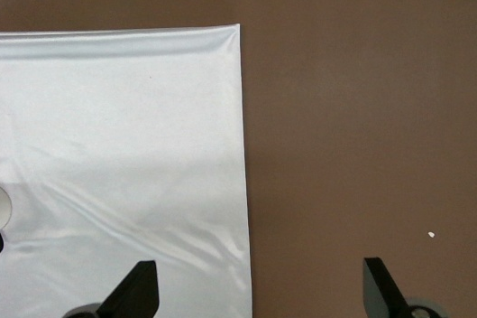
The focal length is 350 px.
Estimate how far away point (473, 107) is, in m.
0.557
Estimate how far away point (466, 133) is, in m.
0.559
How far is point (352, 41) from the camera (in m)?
0.555
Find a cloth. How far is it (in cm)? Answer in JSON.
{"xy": [119, 126], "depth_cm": 57.0}
